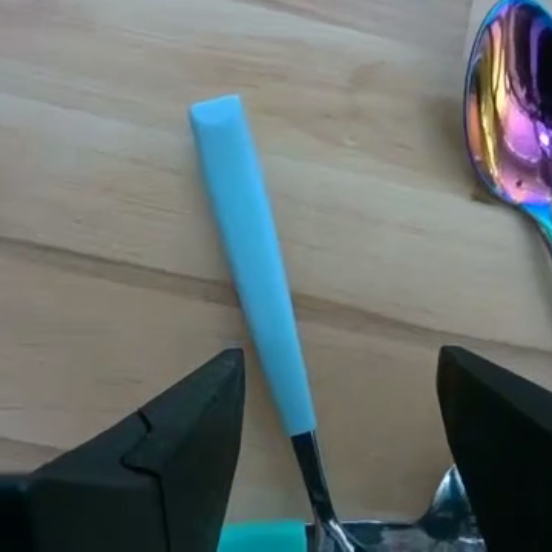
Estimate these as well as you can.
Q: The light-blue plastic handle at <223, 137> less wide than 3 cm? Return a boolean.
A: true
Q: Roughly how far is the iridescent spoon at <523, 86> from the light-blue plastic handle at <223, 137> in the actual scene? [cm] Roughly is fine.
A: It's about 8 cm.
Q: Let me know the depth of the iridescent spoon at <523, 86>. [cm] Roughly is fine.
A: It's roughly 13 cm from the lens.
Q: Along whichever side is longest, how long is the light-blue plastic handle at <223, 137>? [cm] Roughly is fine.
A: 9 cm, roughly.
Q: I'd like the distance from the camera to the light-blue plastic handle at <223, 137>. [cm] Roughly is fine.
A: I'd estimate 12 cm.
